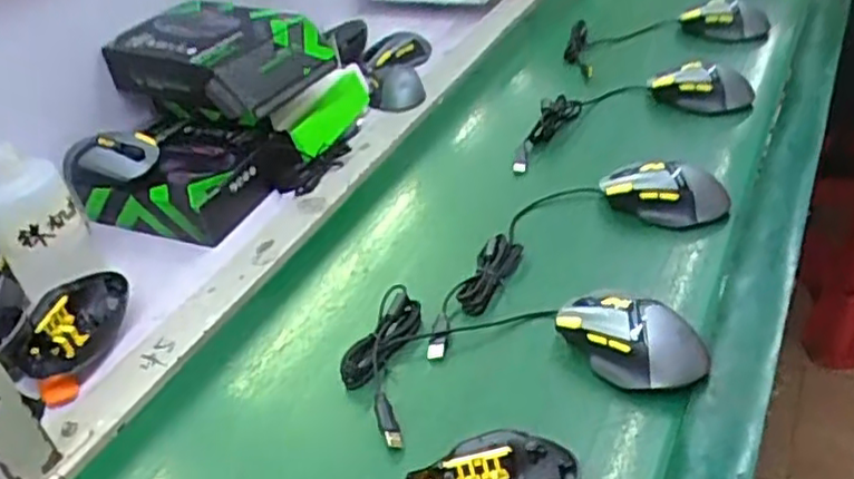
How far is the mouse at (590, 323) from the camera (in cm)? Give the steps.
Endpoints: (344, 386), (677, 314)
Real size ≈ 27.7 cm
Size in the image = sqrt((677 - 344)^2 + (386 - 314)^2) = 341 px
Focal length ≈ 750 px
Depth = focal length * real size / size in the image = 750 * 27.7 / 341 = 60.9 cm
